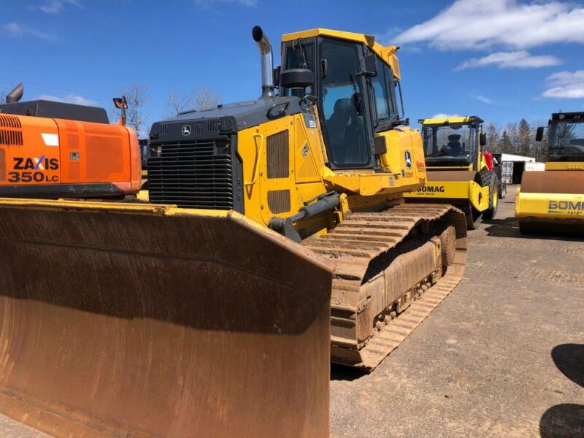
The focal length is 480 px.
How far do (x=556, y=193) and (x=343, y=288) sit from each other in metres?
8.46

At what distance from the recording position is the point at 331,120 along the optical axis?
16.4 ft

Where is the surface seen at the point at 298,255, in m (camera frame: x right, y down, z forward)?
(0.03, 0.18, 2.34)

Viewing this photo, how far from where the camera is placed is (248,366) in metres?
2.63

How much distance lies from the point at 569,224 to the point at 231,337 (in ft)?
32.4

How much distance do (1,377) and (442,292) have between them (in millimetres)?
4745

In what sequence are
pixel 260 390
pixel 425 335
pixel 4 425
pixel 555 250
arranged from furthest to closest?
1. pixel 555 250
2. pixel 425 335
3. pixel 4 425
4. pixel 260 390

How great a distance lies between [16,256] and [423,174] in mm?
5174

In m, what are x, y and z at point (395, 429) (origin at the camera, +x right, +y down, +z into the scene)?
(0.65, 1.33, 3.01)

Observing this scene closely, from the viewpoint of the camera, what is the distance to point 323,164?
4.81 meters

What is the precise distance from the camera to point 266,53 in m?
4.56

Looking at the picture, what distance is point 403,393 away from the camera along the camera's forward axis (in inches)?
137

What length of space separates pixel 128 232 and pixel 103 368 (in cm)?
97

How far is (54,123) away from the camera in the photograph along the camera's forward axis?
6531 mm

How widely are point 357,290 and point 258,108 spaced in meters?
1.82

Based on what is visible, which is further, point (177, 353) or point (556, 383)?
point (556, 383)

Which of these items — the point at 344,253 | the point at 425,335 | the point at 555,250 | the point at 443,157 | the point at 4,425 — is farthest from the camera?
the point at 443,157

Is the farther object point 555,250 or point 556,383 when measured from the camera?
point 555,250

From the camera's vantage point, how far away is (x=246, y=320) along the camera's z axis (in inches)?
105

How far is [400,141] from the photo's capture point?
5.75 meters

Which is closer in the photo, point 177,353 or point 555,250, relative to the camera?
point 177,353

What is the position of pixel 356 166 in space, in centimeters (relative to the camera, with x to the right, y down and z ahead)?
(70, -57, 515)

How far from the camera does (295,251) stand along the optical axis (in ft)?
7.67
